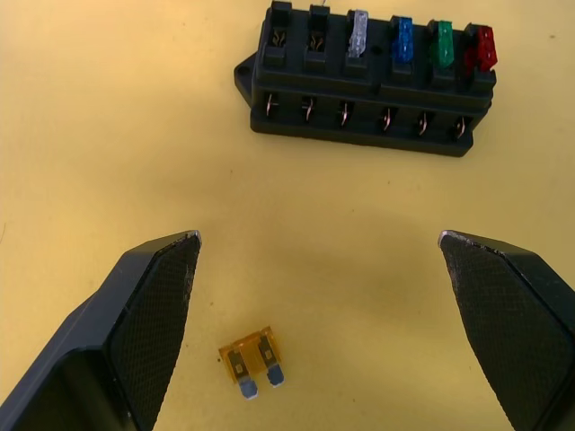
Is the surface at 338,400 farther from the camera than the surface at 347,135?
No.
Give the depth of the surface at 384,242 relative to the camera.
~13.0 cm.
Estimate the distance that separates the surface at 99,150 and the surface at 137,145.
~1.5 cm.
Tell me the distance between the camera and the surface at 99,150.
~14.2 cm.
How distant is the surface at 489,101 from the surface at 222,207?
~10.6 cm.
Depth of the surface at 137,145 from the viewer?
~14.3 cm.
